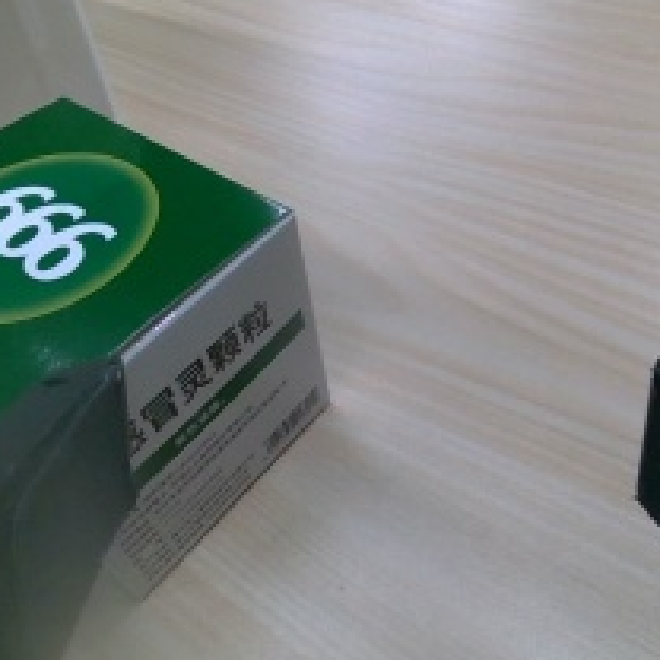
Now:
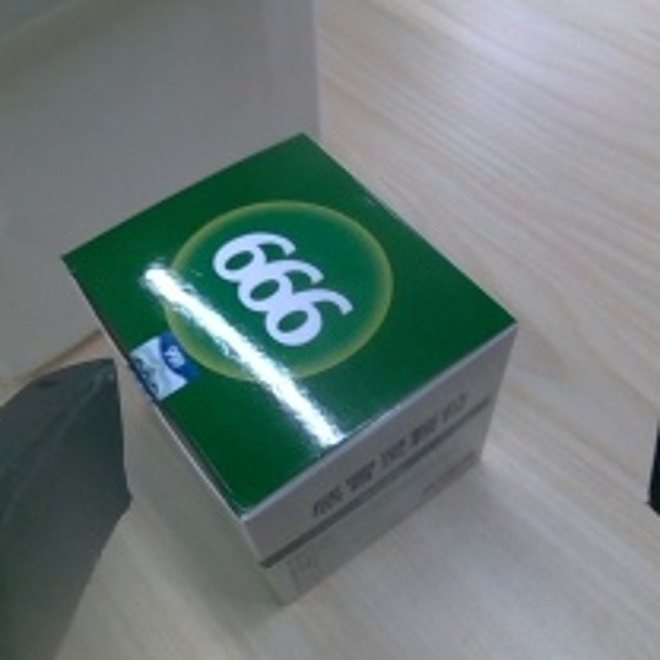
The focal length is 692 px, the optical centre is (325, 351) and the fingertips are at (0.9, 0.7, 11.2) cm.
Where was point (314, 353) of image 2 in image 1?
[76, 282]
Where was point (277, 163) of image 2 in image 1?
[35, 126]
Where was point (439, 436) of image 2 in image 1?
[252, 361]
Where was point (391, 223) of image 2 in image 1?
[157, 151]
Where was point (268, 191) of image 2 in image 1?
[25, 151]
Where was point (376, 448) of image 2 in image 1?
[162, 368]
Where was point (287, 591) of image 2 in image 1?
[137, 583]
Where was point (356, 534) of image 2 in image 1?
[197, 496]
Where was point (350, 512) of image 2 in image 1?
[170, 460]
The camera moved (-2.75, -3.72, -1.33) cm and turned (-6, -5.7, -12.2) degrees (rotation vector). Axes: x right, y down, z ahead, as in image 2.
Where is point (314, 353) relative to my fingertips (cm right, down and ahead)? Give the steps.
In image 1: (76, 282)
Lens distortion: small
Corrected for the turn = (76, 282) rotated by (6, 5.7, 12.2) degrees = (174, 168)
Parallax in y = 168 - 353 = -185 px
Pixels from centre = 168 - 351 = -183 px
Depth = (focal length * move down - pixels from centre * move ahead) / parallax = (692 * (-3.72) - (-183) * (-1.33)) / (-185) = (-2574.24 - 243.39) / (-185) = -2817.63 / (-185) = 15.2 cm
Right of the camera = (x - centre x) * depth / focal length = (314 - 325) * 15.2 / 692 = -0.2 cm
Down from the camera = (y - centre y) * depth / focal length = (353 - 351) * 15.2 / 692 = 0.0 cm
From the fingertips = (right, down, depth) - fingertips = (-0.2, 0.0, 15.2) - (0.9, 0.7, 11.2) = (-1.1, -0.7, 4.0) cm
Between the fingers? no
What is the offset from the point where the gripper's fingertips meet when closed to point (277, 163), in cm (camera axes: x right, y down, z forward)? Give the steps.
In image 1: (35, 126)
Lens distortion: small
Corrected for the turn = (35, 126) rotated by (6, 5.7, 12.2) degrees = (163, 2)
Parallax in y = 2 - 163 = -161 px
Pixels from centre = 2 - 351 = -349 px
Depth = (focal length * move down - pixels from centre * move ahead) / parallax = (692 * (-3.72) - (-349) * (-1.33)) / (-161) = (-2574.24 - 464.17) / (-161) = -3038.41 / (-161) = 18.9 cm
Right of the camera = (x - centre x) * depth / focal length = (277 - 325) * 18.9 / 692 = -1.3 cm
Down from the camera = (y - centre y) * depth / focal length = (163 - 351) * 18.9 / 692 = -5.1 cm
From the fingertips = (right, down, depth) - fingertips = (-1.3, -5.1, 18.9) - (0.9, 0.7, 11.2) = (-2.2, -5.8, 7.7) cm
Between the fingers? no
